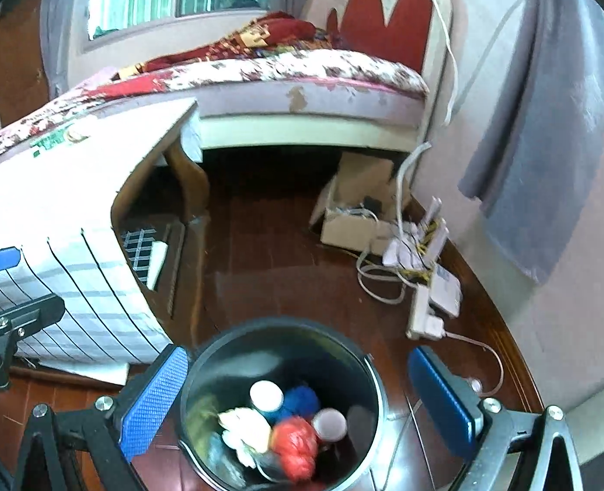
In this image, the depth of the spot at pixel (383,221) is roughly seven hundred fifty-one millimetres.
Of the spot at pixel (206,79) and the spot at pixel (465,270), the more remote from the camera is the spot at pixel (465,270).
Relative to the camera, the spot at pixel (241,128) sits at a depth of seven hundred seventeen millimetres.
In terms of distance to the camera, between the spot at pixel (92,277) and the spot at pixel (233,285) the larger belongs to the spot at pixel (233,285).
